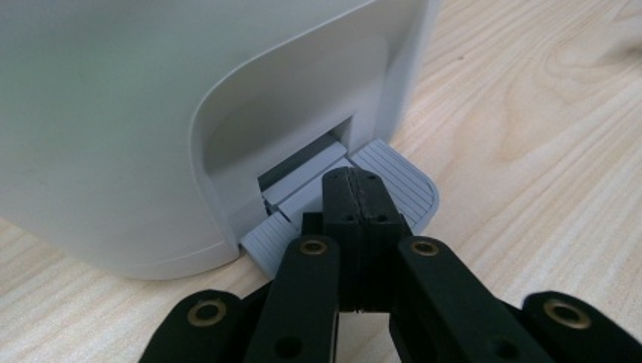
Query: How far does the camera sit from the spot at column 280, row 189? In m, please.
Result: Its depth is about 0.120 m.
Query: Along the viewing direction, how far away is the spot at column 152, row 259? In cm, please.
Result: The depth is 9.1 cm.
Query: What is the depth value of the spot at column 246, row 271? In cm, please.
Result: Close to 11.5 cm.
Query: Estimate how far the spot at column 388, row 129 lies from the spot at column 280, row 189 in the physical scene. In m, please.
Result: Roughly 0.052 m.
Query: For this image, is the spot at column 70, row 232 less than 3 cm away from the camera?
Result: Nope
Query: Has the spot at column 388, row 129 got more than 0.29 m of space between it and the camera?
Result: Nope
